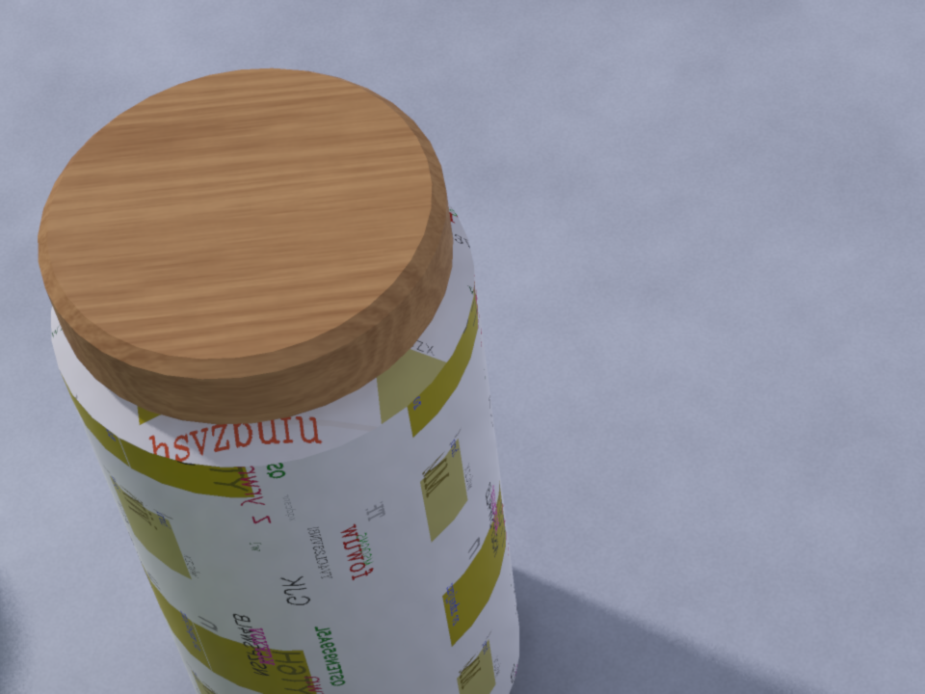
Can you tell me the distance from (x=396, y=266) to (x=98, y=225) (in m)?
0.046

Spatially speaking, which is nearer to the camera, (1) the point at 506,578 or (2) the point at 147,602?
(1) the point at 506,578

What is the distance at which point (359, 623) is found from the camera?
0.315m

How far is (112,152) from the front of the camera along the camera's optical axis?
0.947ft

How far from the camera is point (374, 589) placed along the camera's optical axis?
308 millimetres

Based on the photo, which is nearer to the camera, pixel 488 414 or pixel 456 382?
pixel 456 382

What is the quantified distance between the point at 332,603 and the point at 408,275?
6.6cm

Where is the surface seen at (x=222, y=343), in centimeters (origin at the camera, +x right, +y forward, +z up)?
(-3.4, 26.4, 0.0)

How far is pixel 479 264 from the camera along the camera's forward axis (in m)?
0.454

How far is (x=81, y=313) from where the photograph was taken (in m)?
0.269

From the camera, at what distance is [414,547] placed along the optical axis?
30.6 centimetres

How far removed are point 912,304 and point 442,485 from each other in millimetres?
175

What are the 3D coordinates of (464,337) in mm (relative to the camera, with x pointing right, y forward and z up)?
(0, 288, 1)

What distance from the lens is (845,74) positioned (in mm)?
483

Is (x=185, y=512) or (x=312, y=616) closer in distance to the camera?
(x=185, y=512)

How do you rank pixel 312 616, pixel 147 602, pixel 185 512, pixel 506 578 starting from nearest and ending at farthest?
1. pixel 185 512
2. pixel 312 616
3. pixel 506 578
4. pixel 147 602

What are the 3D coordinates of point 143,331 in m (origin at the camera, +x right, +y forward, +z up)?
(-0.045, 0.266, 0.002)

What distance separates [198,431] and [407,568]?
0.051 meters

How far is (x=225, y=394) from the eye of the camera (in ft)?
0.871

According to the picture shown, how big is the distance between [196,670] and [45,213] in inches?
4.07

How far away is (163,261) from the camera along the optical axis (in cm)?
27.4

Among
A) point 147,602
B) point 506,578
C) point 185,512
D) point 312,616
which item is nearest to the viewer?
point 185,512

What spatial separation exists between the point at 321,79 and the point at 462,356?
4.9cm
